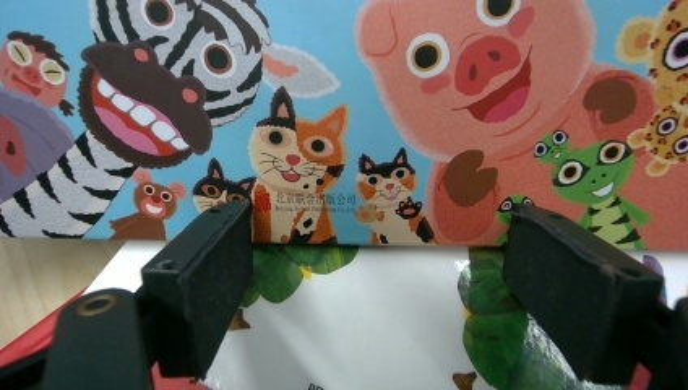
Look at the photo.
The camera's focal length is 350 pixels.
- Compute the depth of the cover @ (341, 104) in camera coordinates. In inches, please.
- Estimated at 3.2 inches.
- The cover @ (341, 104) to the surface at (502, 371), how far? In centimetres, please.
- It comes to 8.5 centimetres.
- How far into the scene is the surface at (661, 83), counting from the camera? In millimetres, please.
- Depth: 78 millimetres.
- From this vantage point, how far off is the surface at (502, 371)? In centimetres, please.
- Around 9.8 centimetres.
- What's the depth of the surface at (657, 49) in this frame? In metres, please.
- Somewhere near 0.080 metres.
